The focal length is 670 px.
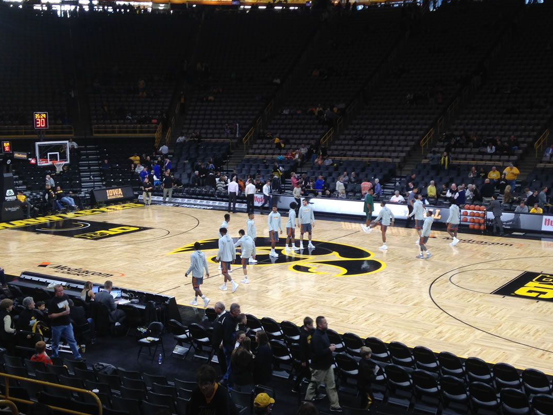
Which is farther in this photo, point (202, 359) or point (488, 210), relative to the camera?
point (488, 210)

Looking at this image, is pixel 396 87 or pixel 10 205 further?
pixel 396 87

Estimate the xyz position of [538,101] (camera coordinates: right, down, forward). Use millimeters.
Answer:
(12354, -4977, 31154)

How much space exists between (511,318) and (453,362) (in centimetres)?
448

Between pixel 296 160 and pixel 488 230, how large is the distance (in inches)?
477

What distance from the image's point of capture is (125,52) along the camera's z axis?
4413 centimetres

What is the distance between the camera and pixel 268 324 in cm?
1262

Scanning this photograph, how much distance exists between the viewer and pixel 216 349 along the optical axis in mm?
11478

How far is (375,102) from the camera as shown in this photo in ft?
119

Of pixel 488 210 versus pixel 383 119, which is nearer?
pixel 488 210

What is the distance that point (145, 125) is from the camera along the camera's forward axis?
1602 inches

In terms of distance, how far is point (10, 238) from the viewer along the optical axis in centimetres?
2459

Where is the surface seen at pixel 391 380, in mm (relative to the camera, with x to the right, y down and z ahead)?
(1839, 2758, 10682)

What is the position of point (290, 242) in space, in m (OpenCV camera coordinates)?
(0.45, 1.11, 21.41)

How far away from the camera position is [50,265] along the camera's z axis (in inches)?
795

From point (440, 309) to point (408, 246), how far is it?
7.14m

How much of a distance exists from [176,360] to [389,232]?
45.6 ft

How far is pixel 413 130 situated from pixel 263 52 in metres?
14.5

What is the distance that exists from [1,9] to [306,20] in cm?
1894

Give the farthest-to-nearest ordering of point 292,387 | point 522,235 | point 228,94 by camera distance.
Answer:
point 228,94 > point 522,235 > point 292,387

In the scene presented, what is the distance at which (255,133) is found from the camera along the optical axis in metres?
38.8

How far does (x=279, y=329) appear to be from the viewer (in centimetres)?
1264

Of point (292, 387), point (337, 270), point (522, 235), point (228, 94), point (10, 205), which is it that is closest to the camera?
point (292, 387)
